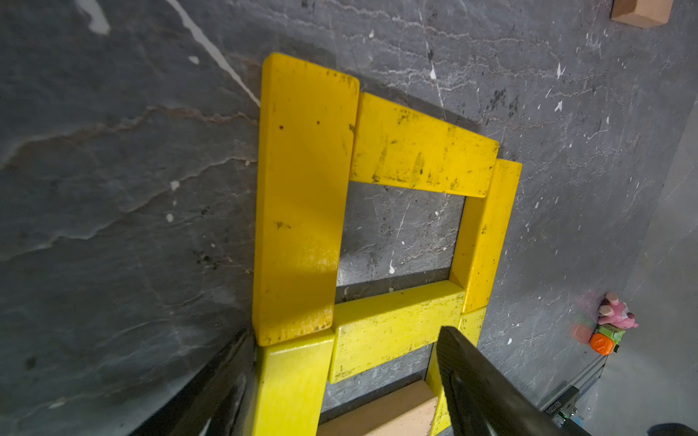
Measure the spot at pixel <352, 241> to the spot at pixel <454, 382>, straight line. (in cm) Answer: It comes to 6.2 centimeters.
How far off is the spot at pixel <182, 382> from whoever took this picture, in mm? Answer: 90 millimeters from the camera.
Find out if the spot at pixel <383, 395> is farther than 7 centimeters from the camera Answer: yes
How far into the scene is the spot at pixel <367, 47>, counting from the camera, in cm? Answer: Roughly 9.7 centimeters from the viewpoint.
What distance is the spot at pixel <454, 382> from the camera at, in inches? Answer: The depth is 3.3 inches.
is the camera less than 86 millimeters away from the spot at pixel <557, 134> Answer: no
